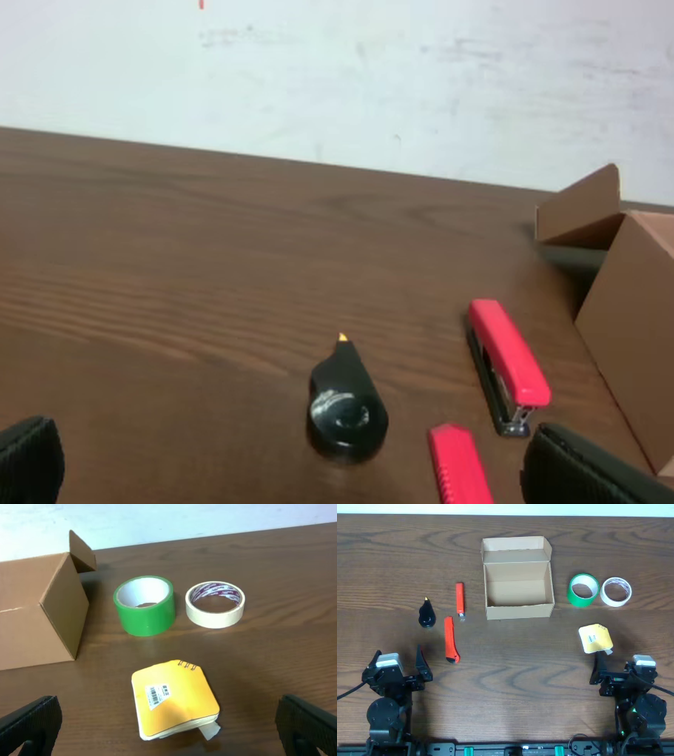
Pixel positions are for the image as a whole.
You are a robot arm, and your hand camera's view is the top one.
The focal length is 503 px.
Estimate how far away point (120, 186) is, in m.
0.538
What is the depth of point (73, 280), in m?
0.398
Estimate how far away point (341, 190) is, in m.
0.558
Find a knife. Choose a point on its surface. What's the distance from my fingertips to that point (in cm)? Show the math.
Where the fingertips would meet: at (285, 448), depth ≈ 9.5 cm
Knife: at (466, 485), depth ≈ 25.2 cm
Forward = object depth - fingertip depth = 25.2 - 9.5 = 15.7 cm
Right of the fingertips ≈ 9.0 cm
Down from the fingertips ≈ 7.6 cm
Distance = sqrt(forward^2 + right^2 + down^2) = sqrt(15.7^2 + 9.0^2 + 7.6^2) = 19.6 cm
